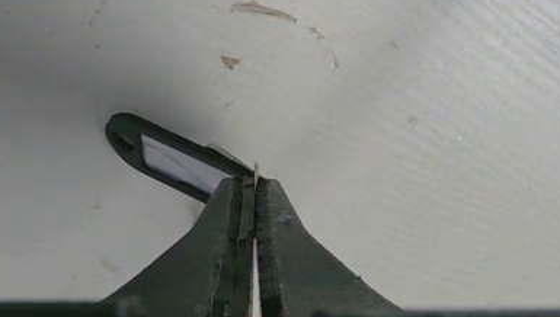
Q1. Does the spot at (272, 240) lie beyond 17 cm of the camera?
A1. no

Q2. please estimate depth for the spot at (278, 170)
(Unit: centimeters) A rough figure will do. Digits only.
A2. 19

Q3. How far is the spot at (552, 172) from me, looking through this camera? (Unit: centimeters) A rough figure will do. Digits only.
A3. 22

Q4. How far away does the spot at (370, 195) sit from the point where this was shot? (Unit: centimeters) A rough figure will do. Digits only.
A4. 21

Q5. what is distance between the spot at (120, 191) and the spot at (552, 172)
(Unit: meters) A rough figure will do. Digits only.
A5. 0.14

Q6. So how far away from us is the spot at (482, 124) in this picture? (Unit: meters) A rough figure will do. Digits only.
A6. 0.20

